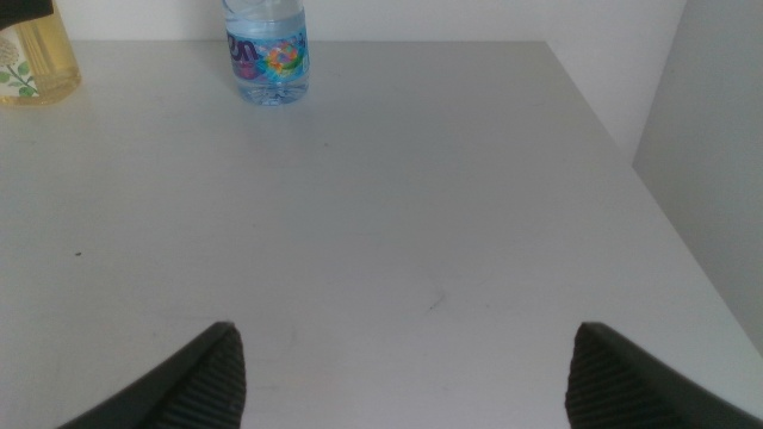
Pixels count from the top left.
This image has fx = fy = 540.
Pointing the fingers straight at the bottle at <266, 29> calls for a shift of 10 centimetres left and 6 centimetres up.
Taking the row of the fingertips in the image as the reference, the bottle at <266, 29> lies above it.
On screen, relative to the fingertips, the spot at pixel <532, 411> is lower.
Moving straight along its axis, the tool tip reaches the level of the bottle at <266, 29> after 36 centimetres.
